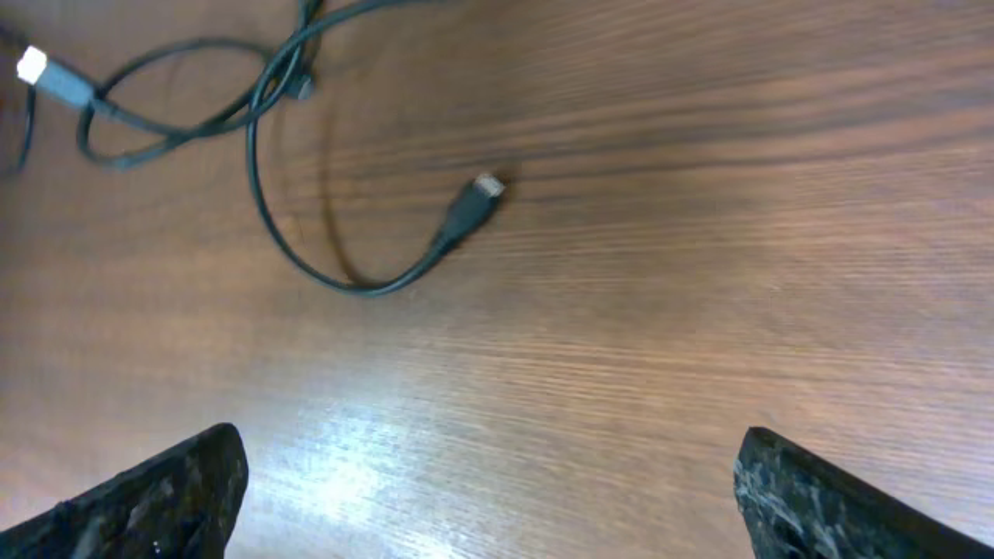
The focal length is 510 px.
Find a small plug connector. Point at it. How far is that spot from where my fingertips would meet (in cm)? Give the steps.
Where the fingertips would meet: pixel (491, 462), depth ≈ 9.5 cm
Small plug connector: pixel (474, 204), depth ≈ 23.2 cm
Forward = object depth - fingertip depth = 23.2 - 9.5 = 13.7 cm
Right of the fingertips ≈ -0.8 cm
Down from the fingertips ≈ -6.8 cm
Straight-line distance = sqrt(forward^2 + right^2 + down^2) = sqrt(13.7^2 + (-0.8)^2 + (-6.8)^2) = 15.3 cm
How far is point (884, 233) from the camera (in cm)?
15.5
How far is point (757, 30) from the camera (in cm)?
17.4
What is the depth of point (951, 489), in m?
0.147
